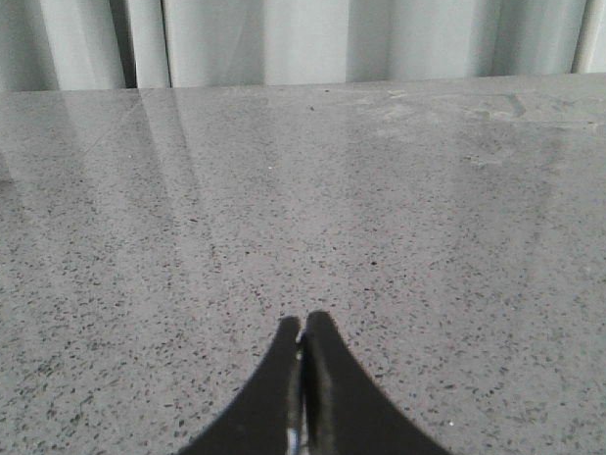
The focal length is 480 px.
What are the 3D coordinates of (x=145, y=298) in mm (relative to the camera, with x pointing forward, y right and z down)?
(253, -82, 37)

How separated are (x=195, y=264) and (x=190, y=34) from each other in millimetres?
419

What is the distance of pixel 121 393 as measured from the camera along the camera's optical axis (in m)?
0.20

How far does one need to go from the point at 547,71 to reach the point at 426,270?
0.50 meters

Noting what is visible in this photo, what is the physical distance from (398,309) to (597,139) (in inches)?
12.20

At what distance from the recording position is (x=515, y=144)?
0.42 m

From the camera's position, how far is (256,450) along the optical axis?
6.3 centimetres

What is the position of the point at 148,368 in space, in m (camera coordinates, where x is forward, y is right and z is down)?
(0.210, -0.067, 0.061)

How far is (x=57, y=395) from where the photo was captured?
0.654 ft

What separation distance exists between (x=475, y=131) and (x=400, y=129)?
6.9cm

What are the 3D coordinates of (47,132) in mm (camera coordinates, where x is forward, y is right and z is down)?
(490, -258, -96)

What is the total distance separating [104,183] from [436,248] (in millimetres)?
257

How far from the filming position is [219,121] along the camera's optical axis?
1.668 ft

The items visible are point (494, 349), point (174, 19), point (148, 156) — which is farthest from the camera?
point (174, 19)

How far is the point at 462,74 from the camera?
0.64 metres

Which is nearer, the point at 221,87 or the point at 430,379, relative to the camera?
the point at 430,379

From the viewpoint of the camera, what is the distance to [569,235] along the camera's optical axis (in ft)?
0.96

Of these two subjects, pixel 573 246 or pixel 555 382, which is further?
pixel 573 246

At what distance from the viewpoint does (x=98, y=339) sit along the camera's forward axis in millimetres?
227

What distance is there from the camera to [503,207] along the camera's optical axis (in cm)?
32.6

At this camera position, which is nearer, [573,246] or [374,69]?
[573,246]

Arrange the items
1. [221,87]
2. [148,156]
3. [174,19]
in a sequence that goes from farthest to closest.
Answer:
1. [221,87]
2. [174,19]
3. [148,156]

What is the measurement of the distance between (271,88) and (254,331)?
0.45 meters
